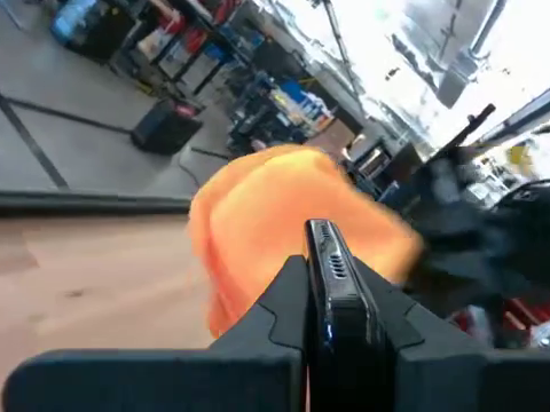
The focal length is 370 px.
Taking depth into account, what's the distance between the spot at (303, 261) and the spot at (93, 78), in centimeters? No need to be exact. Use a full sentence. The vector from the spot at (303, 261) to the spot at (93, 78) has a length of 347 centimeters.
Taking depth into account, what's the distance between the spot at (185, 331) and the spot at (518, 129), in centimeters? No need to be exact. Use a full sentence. The vector from the spot at (185, 331) to the spot at (518, 129) has a length of 400 centimeters.
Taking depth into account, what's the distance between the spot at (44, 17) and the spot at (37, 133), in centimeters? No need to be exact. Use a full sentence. The vector from the spot at (44, 17) to the spot at (37, 133) has a length of 198 centimeters.
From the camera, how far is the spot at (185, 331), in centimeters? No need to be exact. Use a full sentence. The distance between the lens and the spot at (185, 331) is 41 centimeters.
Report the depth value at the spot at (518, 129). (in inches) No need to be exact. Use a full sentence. Looking through the camera, the spot at (518, 129) is about 136 inches away.
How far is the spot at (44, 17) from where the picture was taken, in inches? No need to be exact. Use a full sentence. Looking through the camera, the spot at (44, 17) is about 128 inches away.
